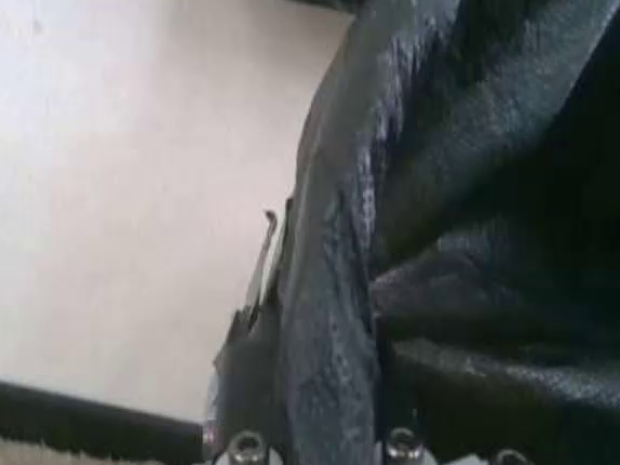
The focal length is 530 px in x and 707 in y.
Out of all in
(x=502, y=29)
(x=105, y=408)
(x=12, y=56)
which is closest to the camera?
(x=502, y=29)

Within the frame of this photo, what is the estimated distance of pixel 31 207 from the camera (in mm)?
424

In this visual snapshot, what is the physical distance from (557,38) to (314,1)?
0.736ft

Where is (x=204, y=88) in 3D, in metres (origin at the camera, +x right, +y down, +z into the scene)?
(-0.083, -0.084, 0.411)

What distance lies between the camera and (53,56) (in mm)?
381

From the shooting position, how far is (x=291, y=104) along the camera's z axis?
0.427 metres

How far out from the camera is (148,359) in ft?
1.663

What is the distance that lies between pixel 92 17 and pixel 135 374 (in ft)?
0.868

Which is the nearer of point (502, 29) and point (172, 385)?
point (502, 29)

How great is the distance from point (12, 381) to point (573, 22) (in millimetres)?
522

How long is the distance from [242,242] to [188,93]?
11.3 cm

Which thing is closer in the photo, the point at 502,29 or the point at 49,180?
the point at 502,29

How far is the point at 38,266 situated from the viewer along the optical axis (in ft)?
1.464

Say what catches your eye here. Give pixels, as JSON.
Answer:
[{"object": "bag", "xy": [520, 159]}]

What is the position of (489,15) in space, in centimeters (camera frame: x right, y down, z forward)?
(4.3, -3.9, 13.5)

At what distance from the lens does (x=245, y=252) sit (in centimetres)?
47.6

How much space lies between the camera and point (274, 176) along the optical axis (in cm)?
45.1

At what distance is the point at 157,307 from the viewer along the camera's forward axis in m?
0.486
